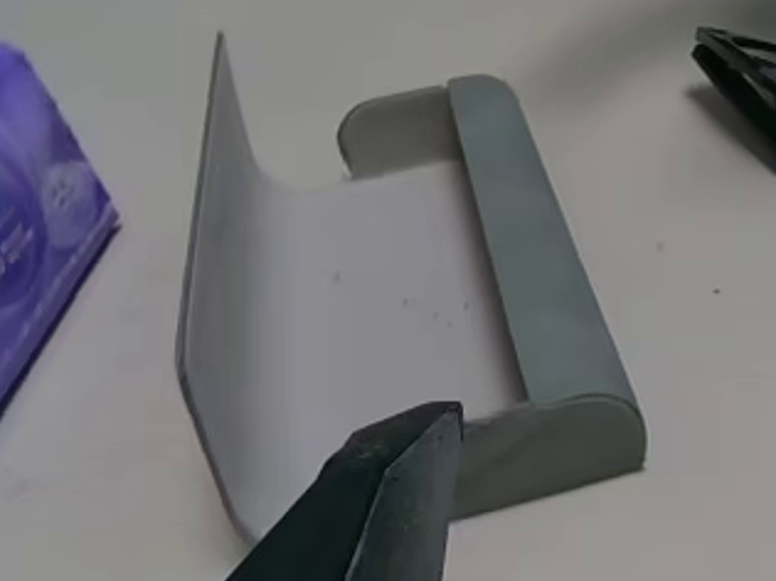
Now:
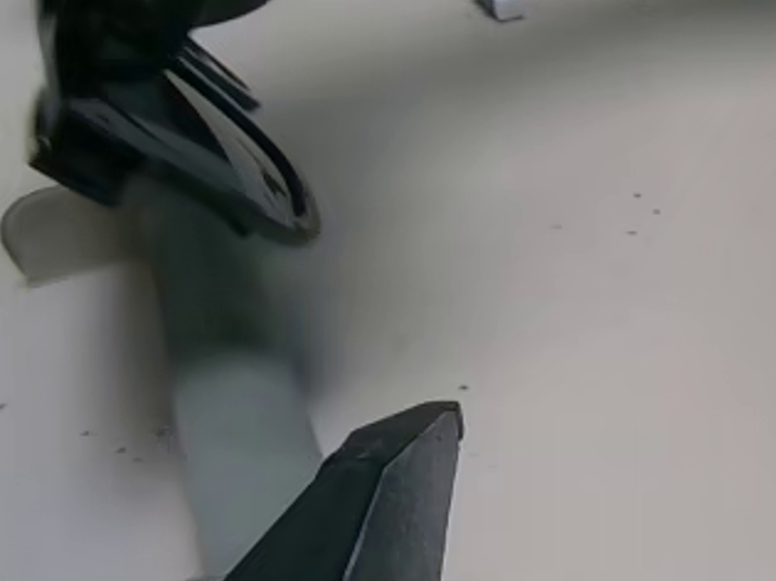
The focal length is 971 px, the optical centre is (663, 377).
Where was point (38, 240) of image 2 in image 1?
[366, 142]
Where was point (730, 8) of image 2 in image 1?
out of view
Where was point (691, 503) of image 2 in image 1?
out of view
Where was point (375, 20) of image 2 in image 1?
out of view
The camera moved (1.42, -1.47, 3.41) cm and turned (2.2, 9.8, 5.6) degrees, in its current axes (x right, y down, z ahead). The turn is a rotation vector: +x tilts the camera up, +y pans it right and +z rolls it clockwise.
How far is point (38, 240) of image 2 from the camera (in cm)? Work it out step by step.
In image 1: (366, 142)
Lens distortion: too large to triangulate
Depth ≈ 25.0 cm
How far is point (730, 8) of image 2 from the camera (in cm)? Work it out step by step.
In image 1: out of view, so can't triangulate
Depth ≈ 37.8 cm
